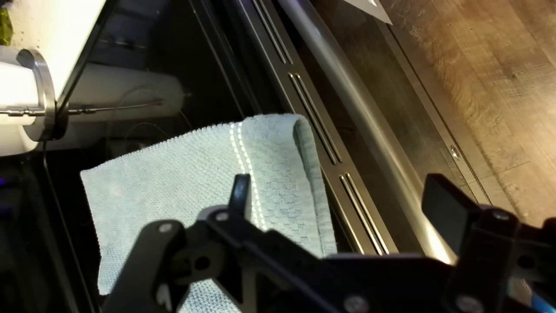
How far back from the lens is the spot at pixel (25,259)?
roughly 57.5 cm
Estimate, in the real 3D scene, the distance from the spot at pixel (3,271) to the spot at pixel (25,259).
roughly 4.1 cm
In the actual world, the spot at pixel (501,182) is how far from the spot at pixel (278,67)?
roughly 100.6 cm
How far is the spot at pixel (60,61) away from the spot at pixel (210,38)?
roughly 36.8 cm
How much farther into the scene does the spot at pixel (488,149) lie than the spot at pixel (210,38)?
roughly 72.0 cm
Tell me how far into the scene the spot at pixel (501,182) sits, measured from the camera.
roughly 101.4 cm
